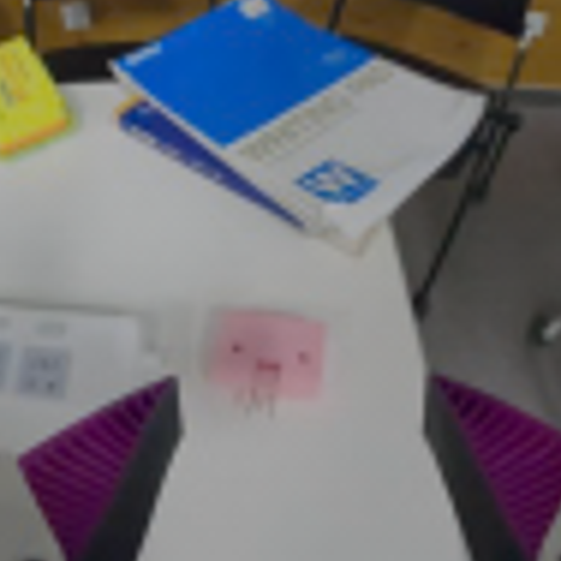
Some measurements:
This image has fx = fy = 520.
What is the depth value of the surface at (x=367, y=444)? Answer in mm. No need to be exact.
about 317 millimetres
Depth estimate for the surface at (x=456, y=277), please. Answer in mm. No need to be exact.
about 1372 millimetres
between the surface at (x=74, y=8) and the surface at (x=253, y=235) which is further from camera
the surface at (x=74, y=8)
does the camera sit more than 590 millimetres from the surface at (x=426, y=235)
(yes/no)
yes
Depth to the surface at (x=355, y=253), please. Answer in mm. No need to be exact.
about 399 millimetres
